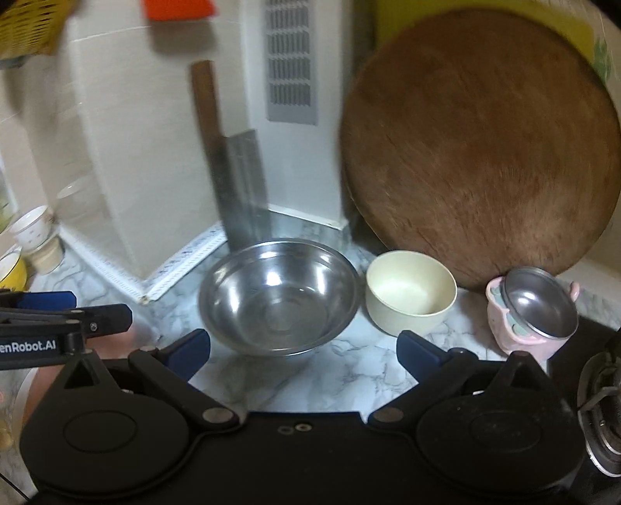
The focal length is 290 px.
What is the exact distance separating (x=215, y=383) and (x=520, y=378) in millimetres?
298

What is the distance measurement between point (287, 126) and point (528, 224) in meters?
0.352

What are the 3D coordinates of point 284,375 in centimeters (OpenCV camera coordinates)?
(-2.2, 12.3, 30.4)

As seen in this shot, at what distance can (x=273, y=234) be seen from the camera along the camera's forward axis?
1.615 feet

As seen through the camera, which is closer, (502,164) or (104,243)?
(502,164)

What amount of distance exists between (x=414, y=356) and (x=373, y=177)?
0.918ft

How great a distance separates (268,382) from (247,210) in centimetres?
24.7

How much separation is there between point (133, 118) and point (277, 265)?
26.5 centimetres

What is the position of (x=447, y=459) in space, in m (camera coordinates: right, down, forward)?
(0.027, 0.036, 0.040)

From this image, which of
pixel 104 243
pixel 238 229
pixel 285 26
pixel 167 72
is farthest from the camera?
pixel 238 229

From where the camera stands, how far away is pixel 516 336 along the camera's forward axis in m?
0.244

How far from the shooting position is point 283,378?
0.301 metres

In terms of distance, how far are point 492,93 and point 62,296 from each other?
445mm

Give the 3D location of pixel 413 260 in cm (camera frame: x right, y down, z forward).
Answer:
(14.7, -0.5, 37.0)

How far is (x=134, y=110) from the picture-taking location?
0.230 meters

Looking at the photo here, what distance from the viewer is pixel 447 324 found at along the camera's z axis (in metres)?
0.345

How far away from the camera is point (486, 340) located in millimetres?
318

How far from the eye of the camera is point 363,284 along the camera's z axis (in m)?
0.408

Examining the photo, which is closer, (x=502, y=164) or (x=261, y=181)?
(x=502, y=164)

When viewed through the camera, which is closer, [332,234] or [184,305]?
[184,305]

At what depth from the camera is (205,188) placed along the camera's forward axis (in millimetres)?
366

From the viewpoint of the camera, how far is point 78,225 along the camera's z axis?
1.246ft

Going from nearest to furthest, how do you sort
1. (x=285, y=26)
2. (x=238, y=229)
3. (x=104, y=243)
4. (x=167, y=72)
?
(x=167, y=72) → (x=285, y=26) → (x=104, y=243) → (x=238, y=229)
